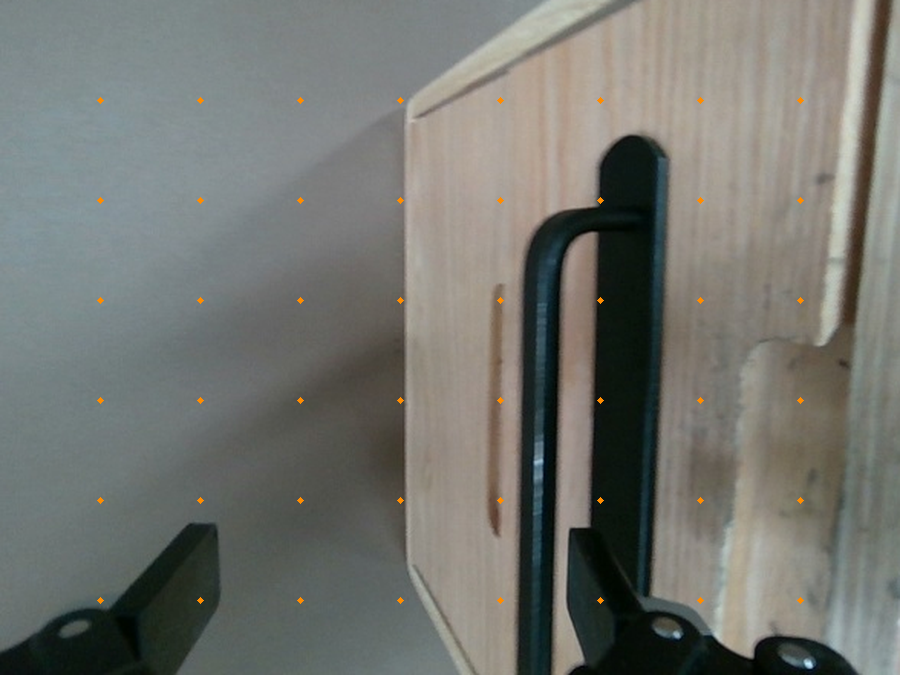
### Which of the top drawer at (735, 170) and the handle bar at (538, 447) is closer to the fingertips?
handle bar

